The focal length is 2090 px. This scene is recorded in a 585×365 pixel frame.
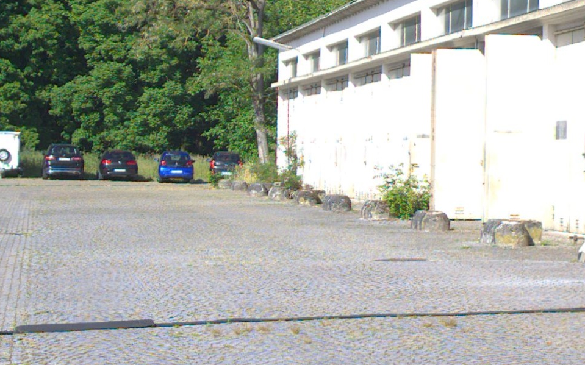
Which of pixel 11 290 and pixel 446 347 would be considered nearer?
pixel 446 347

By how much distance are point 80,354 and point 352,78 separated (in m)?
50.6

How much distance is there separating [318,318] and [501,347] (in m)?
2.97

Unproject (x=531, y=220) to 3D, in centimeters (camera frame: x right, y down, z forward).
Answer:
(437, 68, 3823)

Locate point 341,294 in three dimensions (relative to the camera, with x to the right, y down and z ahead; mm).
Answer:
(507, 1153, 21599)

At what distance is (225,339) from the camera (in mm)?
17098

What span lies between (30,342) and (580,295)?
666 cm

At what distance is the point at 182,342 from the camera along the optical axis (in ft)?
55.6

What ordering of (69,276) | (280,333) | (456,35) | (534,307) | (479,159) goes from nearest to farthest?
(280,333) < (534,307) < (69,276) < (479,159) < (456,35)

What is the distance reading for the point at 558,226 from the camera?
38201 millimetres

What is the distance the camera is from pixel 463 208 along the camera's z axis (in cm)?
4344

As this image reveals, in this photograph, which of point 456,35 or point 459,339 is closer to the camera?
point 459,339

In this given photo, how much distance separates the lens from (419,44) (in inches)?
2176

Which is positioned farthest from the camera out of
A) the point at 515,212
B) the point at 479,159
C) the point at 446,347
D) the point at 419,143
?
the point at 419,143

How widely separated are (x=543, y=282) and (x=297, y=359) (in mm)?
8364

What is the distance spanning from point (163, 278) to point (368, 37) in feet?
124

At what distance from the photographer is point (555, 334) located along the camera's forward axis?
17.3 meters

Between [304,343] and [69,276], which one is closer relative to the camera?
[304,343]

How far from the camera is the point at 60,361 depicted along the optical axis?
15.8 m

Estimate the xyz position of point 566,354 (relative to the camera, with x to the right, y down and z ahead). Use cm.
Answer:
(204, 127, 1553)

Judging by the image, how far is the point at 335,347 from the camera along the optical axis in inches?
647

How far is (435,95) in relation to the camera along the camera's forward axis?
46191mm

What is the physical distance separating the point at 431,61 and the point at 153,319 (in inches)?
1335
